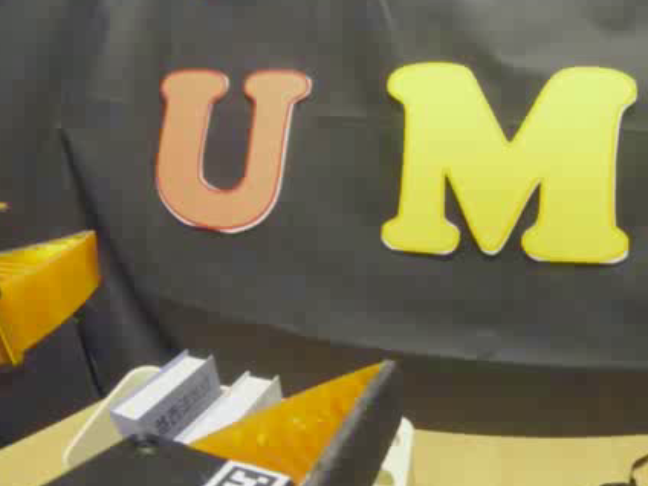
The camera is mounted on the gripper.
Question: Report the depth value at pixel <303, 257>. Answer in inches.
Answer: 31.8

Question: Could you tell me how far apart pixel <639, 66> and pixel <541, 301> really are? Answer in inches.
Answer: 16.1

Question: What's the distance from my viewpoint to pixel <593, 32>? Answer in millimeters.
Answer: 581

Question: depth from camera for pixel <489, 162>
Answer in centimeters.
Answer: 66.3

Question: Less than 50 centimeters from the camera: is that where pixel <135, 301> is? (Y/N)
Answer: N

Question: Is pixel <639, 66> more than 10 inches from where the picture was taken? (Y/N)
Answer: Y

